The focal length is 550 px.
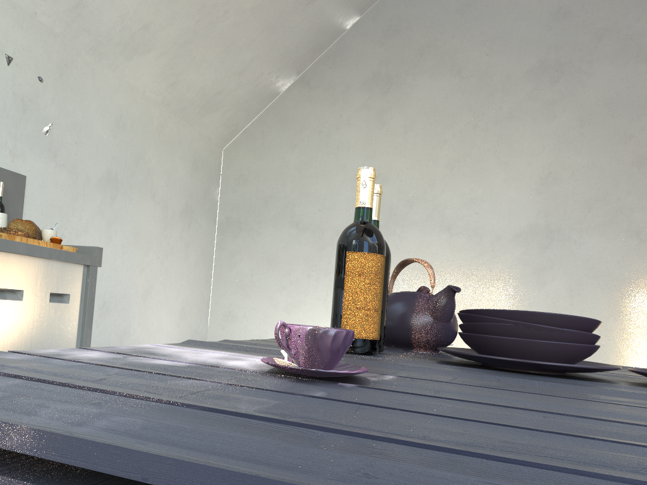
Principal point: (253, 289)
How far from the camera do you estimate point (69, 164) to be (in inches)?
133

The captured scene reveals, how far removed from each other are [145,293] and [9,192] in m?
1.47

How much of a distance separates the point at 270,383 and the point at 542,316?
58 cm

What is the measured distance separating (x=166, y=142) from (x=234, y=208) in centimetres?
107

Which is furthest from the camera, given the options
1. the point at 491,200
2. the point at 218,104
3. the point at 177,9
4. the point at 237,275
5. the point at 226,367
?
the point at 237,275

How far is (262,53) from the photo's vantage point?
177 inches

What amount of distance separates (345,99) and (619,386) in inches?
176

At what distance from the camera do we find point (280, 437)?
0.31m

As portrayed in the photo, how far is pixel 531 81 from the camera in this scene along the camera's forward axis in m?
4.34

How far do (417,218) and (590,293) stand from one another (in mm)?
1386

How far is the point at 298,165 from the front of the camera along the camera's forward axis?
5.03 metres

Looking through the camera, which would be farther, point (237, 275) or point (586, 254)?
point (237, 275)

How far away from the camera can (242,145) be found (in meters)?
5.25

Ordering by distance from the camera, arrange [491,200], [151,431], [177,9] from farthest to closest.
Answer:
[491,200] > [177,9] > [151,431]

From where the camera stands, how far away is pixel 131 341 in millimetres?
4102

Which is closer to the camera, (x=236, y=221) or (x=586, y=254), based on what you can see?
(x=586, y=254)

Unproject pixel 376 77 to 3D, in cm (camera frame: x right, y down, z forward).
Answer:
(108, -184, 481)

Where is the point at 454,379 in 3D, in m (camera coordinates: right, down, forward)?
(0.25, 0.12, 0.71)

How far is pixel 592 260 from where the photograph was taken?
162 inches

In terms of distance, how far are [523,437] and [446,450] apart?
92 millimetres

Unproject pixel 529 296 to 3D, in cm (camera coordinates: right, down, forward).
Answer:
(211, 5, 425)

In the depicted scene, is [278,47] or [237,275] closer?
[278,47]

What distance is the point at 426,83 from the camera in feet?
15.2
